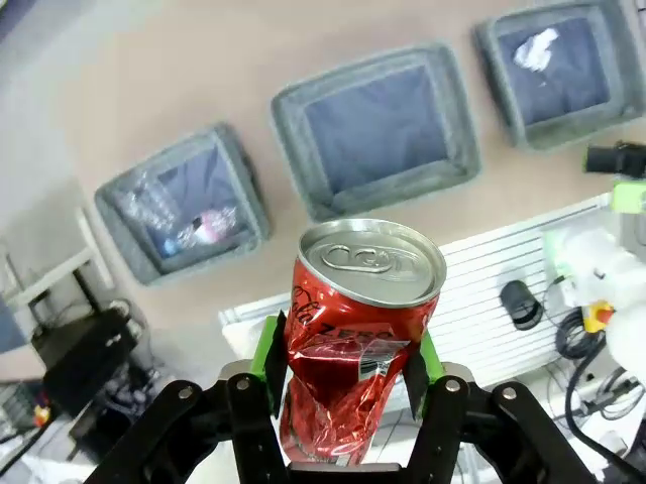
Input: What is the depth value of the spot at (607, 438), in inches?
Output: 33.3 inches
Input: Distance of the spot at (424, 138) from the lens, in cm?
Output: 56.8 centimeters
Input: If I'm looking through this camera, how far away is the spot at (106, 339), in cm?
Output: 157.9 centimeters
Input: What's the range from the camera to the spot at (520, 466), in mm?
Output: 80 millimeters
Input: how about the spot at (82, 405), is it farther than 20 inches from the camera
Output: yes
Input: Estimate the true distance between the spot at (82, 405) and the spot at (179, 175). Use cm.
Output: 136.2 centimeters
